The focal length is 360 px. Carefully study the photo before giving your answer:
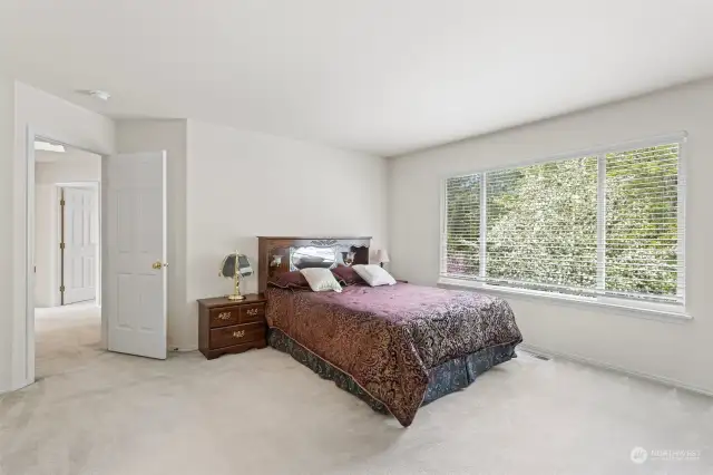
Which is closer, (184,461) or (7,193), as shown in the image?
(184,461)

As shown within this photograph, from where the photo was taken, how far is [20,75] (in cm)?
275

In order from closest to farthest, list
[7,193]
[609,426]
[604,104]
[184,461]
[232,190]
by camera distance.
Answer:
[184,461], [609,426], [7,193], [604,104], [232,190]

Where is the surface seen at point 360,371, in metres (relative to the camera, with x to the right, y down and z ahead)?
(0.03, 0.99, 2.62)

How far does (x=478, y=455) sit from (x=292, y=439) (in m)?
1.09

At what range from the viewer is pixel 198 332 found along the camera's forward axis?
382cm

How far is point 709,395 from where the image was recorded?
2.77 m

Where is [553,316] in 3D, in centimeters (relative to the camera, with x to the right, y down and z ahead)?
(206, 82, 374)

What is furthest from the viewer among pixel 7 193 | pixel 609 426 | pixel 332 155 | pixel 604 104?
pixel 332 155

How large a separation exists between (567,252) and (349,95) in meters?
2.71

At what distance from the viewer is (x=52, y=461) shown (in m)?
1.93

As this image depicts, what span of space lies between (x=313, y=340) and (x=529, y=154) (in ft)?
9.96

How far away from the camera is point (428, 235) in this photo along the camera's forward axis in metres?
5.10

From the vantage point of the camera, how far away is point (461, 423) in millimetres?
2385

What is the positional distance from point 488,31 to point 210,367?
3.48 m

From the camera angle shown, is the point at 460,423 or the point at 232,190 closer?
the point at 460,423

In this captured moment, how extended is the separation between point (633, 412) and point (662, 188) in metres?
1.88

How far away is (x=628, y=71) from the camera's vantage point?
106 inches

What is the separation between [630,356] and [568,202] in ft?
5.03

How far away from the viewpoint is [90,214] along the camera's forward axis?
21.6 feet

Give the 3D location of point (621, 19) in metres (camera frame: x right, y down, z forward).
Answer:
(1.51, -1.25, 2.04)

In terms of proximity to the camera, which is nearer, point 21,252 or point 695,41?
point 695,41

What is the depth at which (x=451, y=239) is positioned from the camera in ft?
16.0
